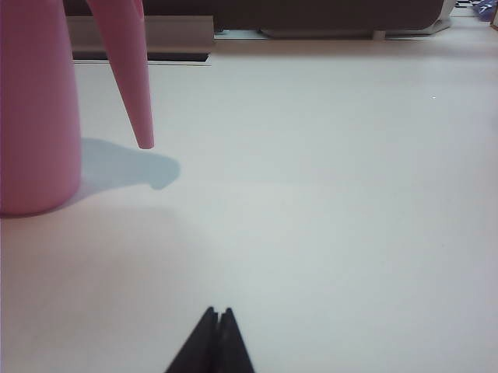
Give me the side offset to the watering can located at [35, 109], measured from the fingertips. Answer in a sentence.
Seen from the wrist camera, the watering can located at [35, 109] is offset from the fingertips by 0.152 m to the left.
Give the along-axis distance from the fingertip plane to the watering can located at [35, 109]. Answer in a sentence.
The remaining forward travel before the fingers are even with the watering can located at [35, 109] is 0.181 m.
